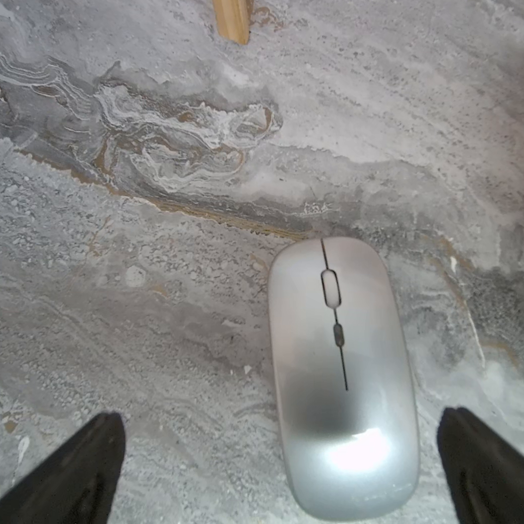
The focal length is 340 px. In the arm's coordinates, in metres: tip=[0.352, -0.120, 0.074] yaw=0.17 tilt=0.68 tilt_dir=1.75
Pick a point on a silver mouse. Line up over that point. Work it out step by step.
Silver mouse: at (342, 370)
Where the gripper would land: (283, 389)
Gap right in the image ≈ 0.024 m
Gap up in the image ≈ 0.007 m
Image right, in the arm's axes = (cos(yaw), sin(yaw)) = (cos(0.17), sin(0.17)) = (0.986, 0.169)
Image up, in the arm's axes = (-sin(yaw), cos(yaw)) = (-0.169, 0.986)
Move = gap right * image right + gap up * image up = 0.024 * (0.986, 0.169) + 0.007 * (-0.169, 0.986) = (0.022, 0.011) m
Goal = tip + move = (0.352, -0.120) + (0.022, 0.011) = (0.374, -0.109) m
Distance to move = sqrt(0.022^2 + 0.011^2) = 0.025 m
Lined up to begin with (within 0.02 m)? 0.025 >= 0.02, so no
